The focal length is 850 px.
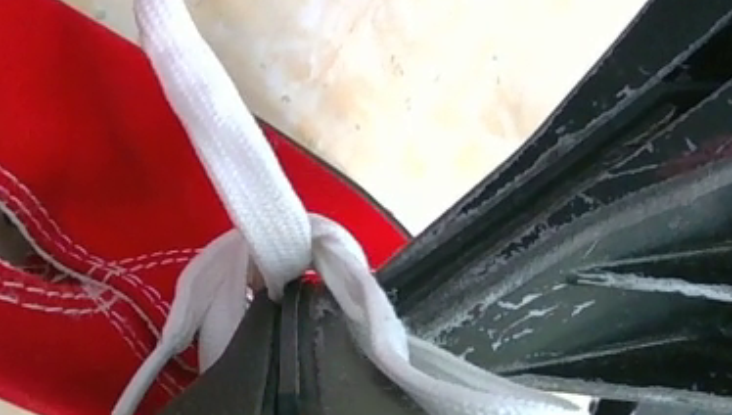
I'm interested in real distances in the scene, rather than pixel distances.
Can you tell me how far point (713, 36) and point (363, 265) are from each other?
0.06m

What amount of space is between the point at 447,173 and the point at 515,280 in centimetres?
16.5

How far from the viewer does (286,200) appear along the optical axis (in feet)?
0.43

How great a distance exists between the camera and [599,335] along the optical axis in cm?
14.6

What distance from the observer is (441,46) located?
0.938 feet

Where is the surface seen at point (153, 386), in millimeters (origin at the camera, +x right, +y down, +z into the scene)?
(-38, 32, 147)

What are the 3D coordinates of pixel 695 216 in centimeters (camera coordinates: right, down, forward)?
(5.0, 0.1, 13.5)

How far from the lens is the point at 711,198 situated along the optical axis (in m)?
0.13

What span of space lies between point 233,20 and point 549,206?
0.11 meters

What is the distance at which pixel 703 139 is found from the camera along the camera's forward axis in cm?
12.3

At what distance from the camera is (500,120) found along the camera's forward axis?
318mm

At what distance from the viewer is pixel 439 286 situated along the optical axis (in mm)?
131

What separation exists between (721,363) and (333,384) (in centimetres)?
8.9

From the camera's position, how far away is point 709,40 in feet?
0.43

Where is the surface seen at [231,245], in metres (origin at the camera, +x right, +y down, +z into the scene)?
(-0.022, 0.006, 0.137)

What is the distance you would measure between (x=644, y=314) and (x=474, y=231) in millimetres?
36

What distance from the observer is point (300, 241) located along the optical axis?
0.13 metres

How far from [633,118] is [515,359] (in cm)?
4.2
